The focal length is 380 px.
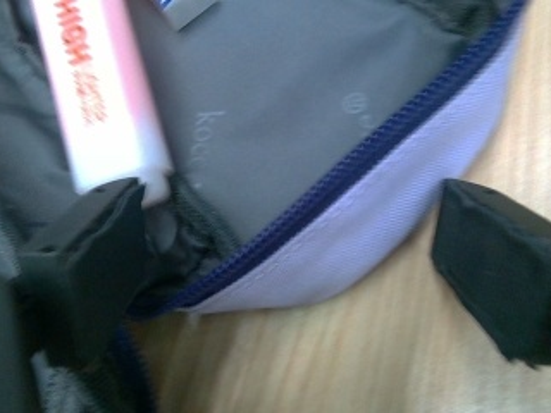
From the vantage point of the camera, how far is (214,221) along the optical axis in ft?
0.345

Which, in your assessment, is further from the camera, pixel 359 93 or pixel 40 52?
pixel 40 52

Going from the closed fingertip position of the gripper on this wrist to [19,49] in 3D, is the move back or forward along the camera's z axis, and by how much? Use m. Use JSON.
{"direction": "forward", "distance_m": 0.019}

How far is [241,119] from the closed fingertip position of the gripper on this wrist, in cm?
3.3

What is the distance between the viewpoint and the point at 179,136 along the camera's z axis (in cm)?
11.4

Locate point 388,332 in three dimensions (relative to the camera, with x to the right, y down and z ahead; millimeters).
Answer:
(31, 34, 102)

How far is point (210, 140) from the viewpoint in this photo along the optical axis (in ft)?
0.368

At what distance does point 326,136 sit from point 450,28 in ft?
0.146

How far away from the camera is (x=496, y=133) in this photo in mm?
107

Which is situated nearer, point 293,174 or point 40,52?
point 293,174

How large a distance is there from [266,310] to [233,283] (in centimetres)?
2.4

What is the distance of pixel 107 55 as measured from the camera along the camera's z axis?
99 mm

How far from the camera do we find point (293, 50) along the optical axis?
0.374 ft

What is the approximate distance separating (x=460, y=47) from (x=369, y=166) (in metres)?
0.048

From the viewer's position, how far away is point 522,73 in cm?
10.9

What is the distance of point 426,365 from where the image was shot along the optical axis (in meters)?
0.099

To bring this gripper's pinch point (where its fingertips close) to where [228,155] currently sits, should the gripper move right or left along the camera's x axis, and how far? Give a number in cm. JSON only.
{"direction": "left", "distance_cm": 2.1}

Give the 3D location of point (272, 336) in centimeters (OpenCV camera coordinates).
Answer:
(-0.1, 3.7, 10.6)

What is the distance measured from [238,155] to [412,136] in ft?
0.159

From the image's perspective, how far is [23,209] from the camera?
0.325 feet

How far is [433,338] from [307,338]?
33 mm

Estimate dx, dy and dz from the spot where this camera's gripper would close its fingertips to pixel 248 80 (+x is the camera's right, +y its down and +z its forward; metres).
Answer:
(-0.016, -0.041, 0.003)

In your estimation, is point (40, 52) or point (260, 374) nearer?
point (260, 374)

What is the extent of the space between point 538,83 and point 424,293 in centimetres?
6.9

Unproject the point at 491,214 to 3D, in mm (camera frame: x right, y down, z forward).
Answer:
(41, 1, 71)
